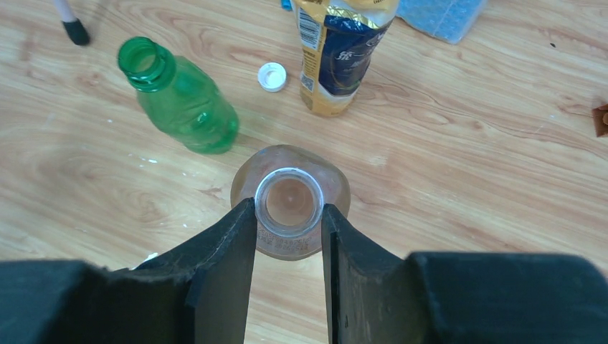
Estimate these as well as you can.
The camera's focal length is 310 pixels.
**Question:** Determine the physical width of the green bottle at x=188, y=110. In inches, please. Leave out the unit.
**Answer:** 2.0

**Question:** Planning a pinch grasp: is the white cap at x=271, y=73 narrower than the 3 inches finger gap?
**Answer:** Yep

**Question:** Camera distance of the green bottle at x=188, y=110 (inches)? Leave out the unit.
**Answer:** 8.7

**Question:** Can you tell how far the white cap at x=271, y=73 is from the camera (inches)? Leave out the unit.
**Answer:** 13.3

